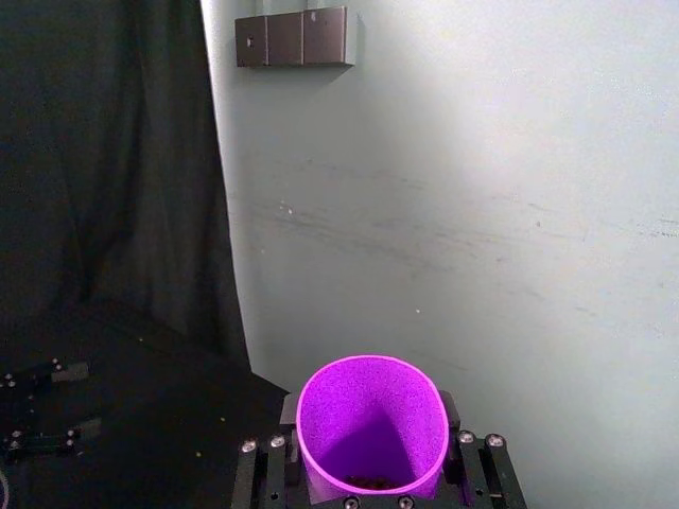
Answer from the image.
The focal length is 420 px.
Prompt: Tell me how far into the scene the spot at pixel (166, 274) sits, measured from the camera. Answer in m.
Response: 0.957 metres

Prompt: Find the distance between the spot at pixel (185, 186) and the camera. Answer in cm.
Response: 90.1 centimetres

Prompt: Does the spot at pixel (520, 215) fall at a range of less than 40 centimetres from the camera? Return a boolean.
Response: false

